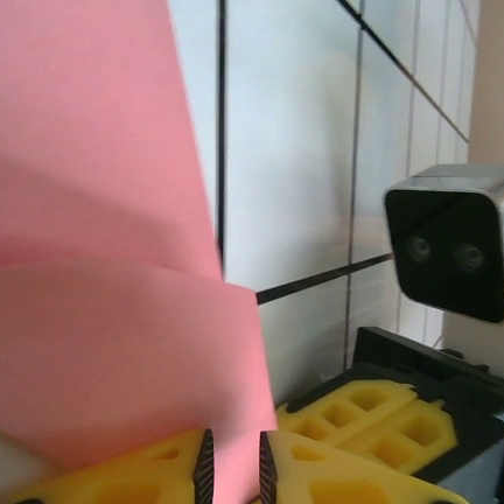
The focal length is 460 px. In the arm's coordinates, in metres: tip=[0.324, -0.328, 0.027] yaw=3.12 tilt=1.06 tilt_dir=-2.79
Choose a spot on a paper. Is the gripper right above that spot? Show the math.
Paper: at (34, 232)
Going straight down, the gripper lands at: (196, 438)
Offset right in the image ~ -0.032 m
Offset up in the image ~ 0.044 m
Image right, in the arm's axes = (cos(yaw), sin(yaw)) = (cos(3.12), sin(3.12)) = (-1.000, 0.022)
Image up, in the arm's axes = (-sin(yaw), cos(yaw)) = (-0.022, -1.000)
Move = offset right * image right + offset up * image up = -0.032 * (-1.000, 0.022) + 0.044 * (-0.022, -1.000) = (0.031, -0.045) m
New position = tip + move = (0.324, -0.328) + (0.031, -0.045) = (0.355, -0.373) m
Length of the move = sqrt(0.031**2 + (-0.045)**2) = 0.055 m
Lined up (within 0.02 m)? 0.055 >= 0.02, so no
